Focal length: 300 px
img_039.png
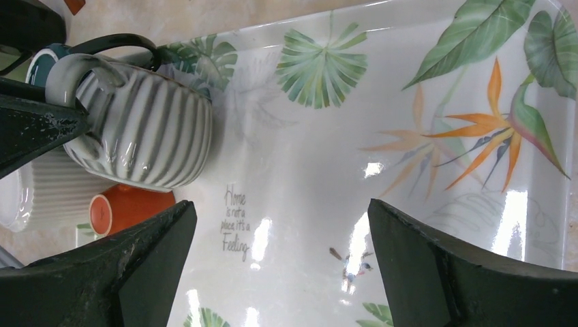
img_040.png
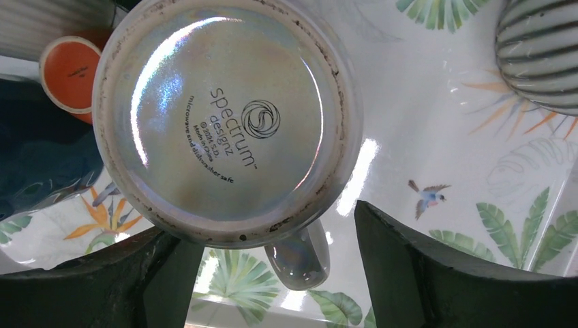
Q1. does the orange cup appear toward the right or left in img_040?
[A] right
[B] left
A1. B

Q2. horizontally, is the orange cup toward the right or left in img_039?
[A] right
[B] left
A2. B

